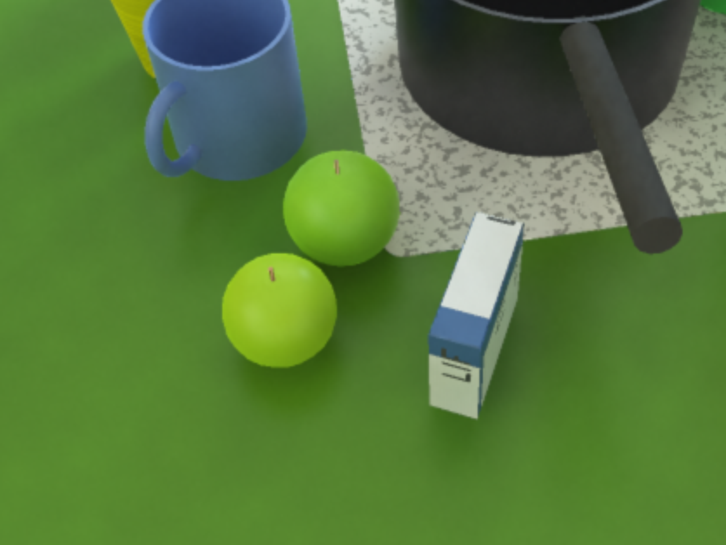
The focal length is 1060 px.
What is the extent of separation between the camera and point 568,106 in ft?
2.08

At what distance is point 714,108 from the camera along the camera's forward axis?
68.8 centimetres

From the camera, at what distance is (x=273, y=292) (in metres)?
0.56

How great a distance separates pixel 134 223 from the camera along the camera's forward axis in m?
0.66

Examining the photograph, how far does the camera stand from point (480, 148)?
680mm

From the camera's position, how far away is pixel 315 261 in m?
0.64

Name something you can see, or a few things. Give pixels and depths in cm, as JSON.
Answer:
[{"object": "box", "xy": [475, 315], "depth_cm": 52.2}]
